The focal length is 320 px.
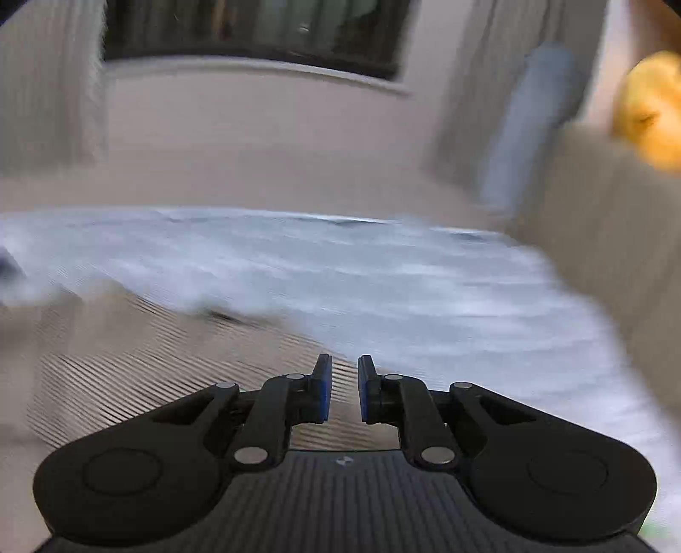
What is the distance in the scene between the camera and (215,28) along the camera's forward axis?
2.801 ft

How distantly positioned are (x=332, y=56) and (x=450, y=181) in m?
0.745

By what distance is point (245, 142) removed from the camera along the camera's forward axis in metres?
1.121

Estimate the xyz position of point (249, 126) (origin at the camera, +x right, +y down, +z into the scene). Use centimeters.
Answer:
(-37.3, -62.7, 108.6)

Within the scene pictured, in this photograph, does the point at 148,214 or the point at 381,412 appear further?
the point at 148,214

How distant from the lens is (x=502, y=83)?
102.3 cm

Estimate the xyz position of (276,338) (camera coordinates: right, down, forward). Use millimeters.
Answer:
(-58, 43, 266)

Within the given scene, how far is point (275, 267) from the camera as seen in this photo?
35.1cm

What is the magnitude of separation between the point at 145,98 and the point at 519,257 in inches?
52.24

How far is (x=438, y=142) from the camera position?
1297 millimetres

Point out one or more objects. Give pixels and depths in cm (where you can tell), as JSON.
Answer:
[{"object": "padded beige headboard", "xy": [596, 234], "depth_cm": 45.8}, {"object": "quilt", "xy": [426, 298], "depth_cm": 36.5}, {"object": "garment", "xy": [148, 362]}, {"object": "yellow plush toy", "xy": [651, 115]}, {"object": "dark window", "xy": [256, 25]}]

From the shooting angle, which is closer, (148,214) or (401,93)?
(148,214)

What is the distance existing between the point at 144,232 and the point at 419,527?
0.435 m

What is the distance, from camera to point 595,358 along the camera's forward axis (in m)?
0.343

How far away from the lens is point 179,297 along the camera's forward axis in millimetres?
284

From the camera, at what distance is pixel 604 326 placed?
39.8cm

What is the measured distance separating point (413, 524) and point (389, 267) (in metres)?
0.367

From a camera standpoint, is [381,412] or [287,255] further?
[287,255]
